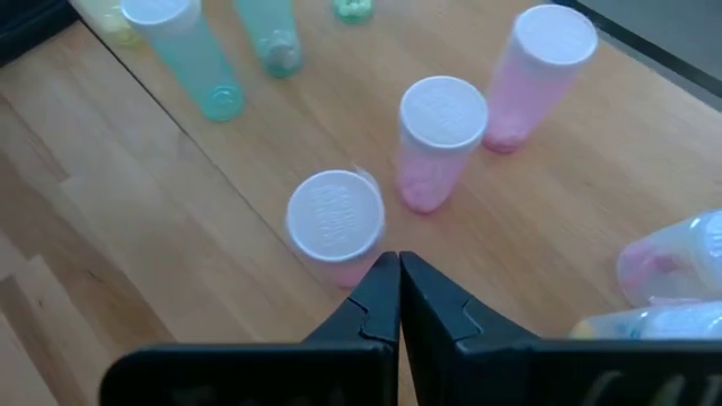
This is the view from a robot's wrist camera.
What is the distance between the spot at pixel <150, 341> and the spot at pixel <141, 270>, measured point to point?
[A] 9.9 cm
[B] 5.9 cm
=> B
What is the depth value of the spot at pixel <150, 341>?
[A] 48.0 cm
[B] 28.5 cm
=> B
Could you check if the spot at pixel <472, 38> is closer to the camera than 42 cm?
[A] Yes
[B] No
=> A
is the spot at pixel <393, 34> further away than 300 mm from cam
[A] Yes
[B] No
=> B
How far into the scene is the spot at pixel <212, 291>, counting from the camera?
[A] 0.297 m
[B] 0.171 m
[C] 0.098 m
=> A
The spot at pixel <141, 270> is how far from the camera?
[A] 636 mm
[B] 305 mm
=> B
